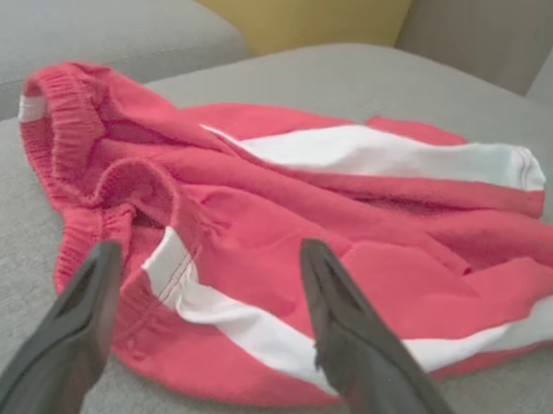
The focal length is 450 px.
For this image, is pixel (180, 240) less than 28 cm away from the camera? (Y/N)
Y
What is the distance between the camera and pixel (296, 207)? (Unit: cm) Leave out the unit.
20.7
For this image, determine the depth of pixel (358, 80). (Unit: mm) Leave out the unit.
452
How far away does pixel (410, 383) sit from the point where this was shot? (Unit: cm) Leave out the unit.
7.4
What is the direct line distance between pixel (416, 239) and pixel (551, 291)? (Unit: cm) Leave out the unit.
6.3
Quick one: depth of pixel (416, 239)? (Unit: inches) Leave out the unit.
8.5
